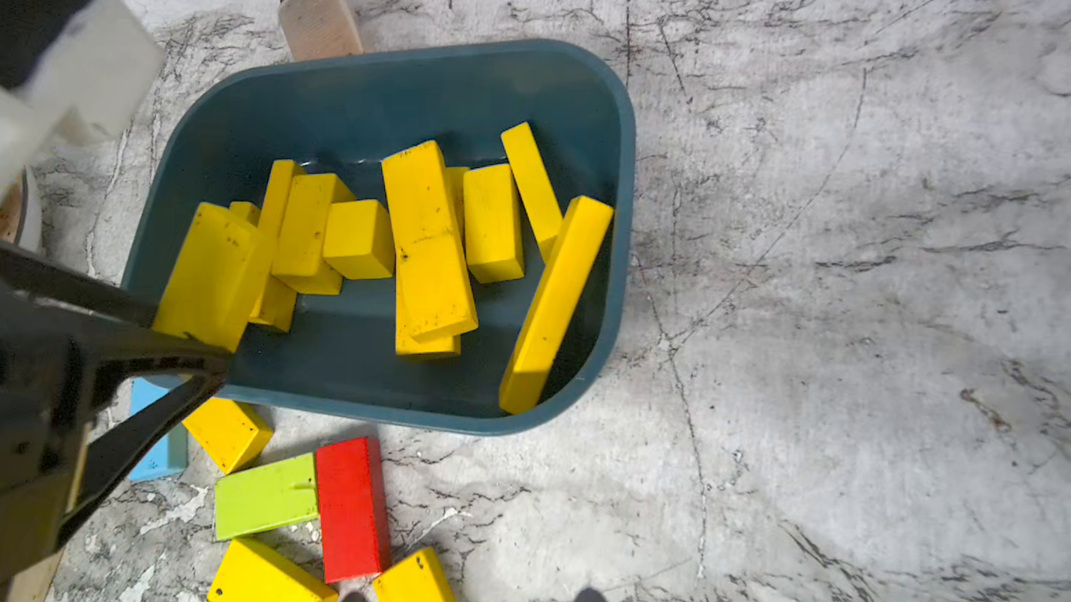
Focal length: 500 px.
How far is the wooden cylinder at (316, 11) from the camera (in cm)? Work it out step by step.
Actual size ≈ 4.4 cm
Edge pixels: (280, 25), (347, 1)
Size in pixels = √((347 − 280)² + (25 − 1)²) = 71 px
Depth = focal length × actual size / size in pixels = 500 × 4.4 / 71 = 31.0 cm
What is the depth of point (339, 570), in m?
0.240
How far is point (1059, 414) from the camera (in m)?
0.192
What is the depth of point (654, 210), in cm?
25.9
